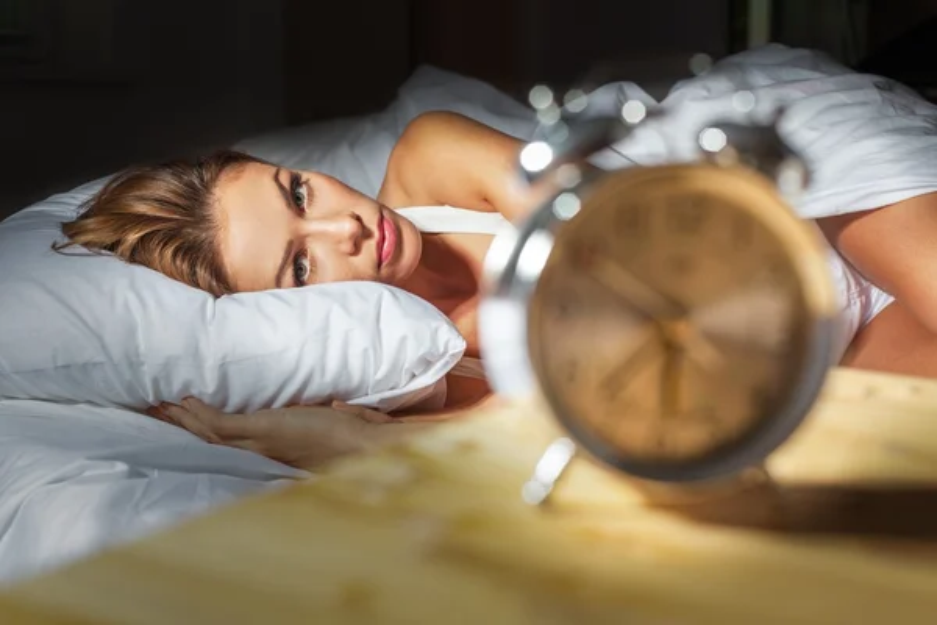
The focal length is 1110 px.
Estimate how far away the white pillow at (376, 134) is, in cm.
140.5
